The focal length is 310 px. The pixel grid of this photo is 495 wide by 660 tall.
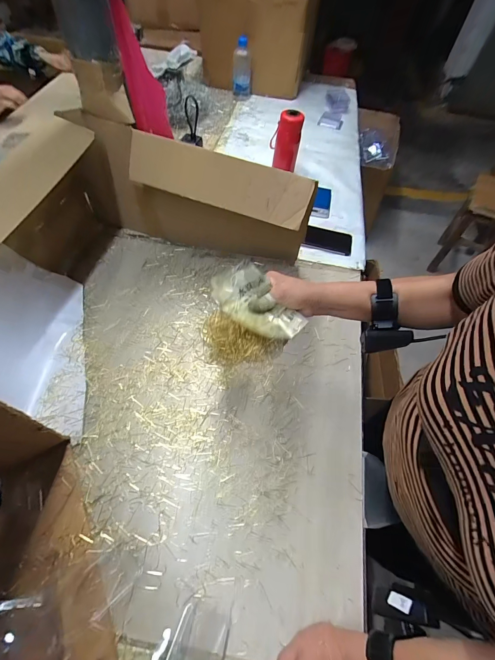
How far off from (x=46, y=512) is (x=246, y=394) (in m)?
0.37

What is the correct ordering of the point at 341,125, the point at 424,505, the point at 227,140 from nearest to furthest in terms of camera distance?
the point at 424,505 → the point at 227,140 → the point at 341,125

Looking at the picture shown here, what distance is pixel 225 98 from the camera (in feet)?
4.67

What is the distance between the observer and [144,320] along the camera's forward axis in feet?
2.24

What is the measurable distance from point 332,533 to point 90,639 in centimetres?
36.2

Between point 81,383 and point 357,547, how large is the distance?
563mm

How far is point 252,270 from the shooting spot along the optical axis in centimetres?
44.9

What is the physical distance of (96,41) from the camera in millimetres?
550

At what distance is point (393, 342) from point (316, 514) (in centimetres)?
30.5

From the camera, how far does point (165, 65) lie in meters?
1.32

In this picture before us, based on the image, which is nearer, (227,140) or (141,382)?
(141,382)

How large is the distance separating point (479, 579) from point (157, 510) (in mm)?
426

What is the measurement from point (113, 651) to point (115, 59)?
3.102 feet

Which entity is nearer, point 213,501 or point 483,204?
point 213,501

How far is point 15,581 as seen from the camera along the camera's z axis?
0.42 m

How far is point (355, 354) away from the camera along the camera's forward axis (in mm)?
658

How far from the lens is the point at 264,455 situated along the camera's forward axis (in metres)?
0.54

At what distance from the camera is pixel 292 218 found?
0.57m

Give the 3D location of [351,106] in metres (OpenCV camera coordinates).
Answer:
(0.484, -1.040, 1.438)

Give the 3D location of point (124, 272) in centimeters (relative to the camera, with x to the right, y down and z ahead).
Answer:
(-30.2, -14.1, 75.8)

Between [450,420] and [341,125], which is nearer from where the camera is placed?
[450,420]

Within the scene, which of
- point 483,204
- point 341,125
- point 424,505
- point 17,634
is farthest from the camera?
point 483,204

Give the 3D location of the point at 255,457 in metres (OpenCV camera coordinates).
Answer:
(0.014, 0.223, 0.540)
